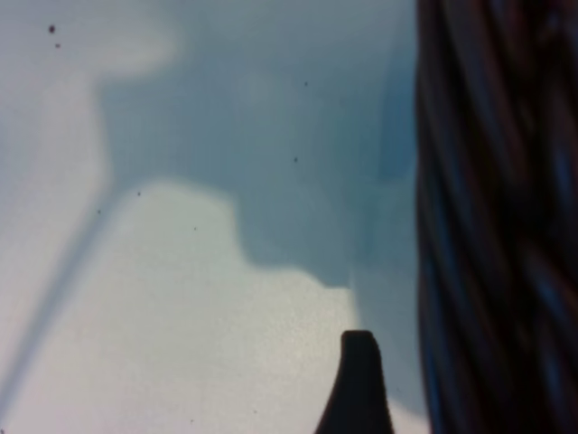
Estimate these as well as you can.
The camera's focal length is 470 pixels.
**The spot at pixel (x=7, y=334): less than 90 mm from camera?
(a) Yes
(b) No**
b

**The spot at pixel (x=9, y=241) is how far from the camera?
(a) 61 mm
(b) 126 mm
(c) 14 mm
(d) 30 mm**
b

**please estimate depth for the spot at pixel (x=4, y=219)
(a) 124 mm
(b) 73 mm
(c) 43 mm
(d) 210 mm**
a

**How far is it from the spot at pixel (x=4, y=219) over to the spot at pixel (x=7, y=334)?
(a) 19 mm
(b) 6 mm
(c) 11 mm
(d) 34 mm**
d

